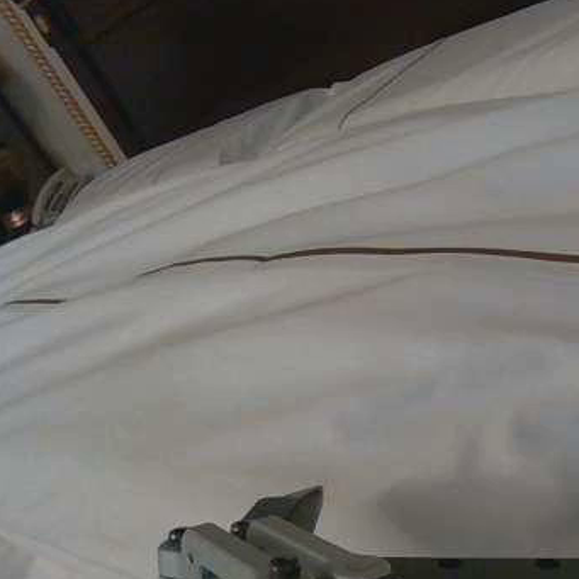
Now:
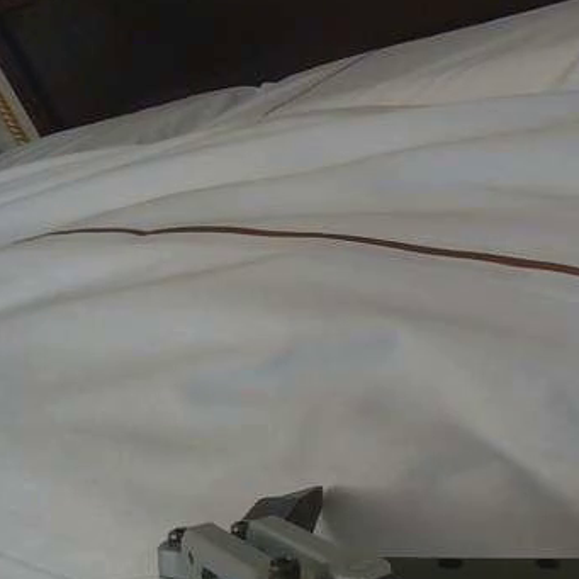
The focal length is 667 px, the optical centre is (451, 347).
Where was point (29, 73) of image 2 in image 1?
[113, 99]
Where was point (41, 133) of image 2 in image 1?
[128, 154]
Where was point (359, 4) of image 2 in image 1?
out of view
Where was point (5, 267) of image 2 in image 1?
[136, 302]
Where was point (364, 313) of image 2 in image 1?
[508, 332]
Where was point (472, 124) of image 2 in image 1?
out of view
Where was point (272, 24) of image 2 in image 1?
[338, 23]
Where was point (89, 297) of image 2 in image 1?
[224, 331]
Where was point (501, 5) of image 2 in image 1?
out of view
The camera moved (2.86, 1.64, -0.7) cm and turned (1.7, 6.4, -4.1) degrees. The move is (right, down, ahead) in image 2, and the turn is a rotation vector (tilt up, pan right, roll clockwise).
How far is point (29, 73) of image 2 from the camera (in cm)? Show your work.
Same point in image 1: (113, 99)
Lens distortion: too large to triangulate
Depth by eye ≈ 169.2 cm
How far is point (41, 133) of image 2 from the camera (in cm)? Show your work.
Same point in image 1: (128, 154)
Lens distortion: too large to triangulate
Depth by eye ≈ 176.9 cm
